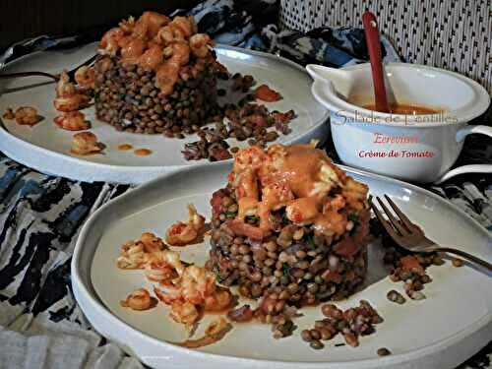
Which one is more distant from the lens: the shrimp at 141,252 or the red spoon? red spoon
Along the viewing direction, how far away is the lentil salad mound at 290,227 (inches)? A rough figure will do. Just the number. 27
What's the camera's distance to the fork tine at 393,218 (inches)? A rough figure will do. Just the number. 29
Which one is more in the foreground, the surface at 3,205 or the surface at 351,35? surface at 3,205
